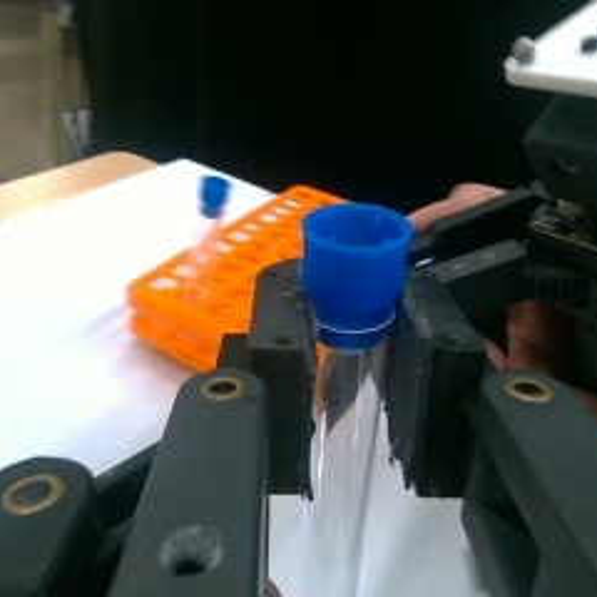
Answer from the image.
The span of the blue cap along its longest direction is 2.7 cm.
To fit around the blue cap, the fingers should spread 1.8 cm.
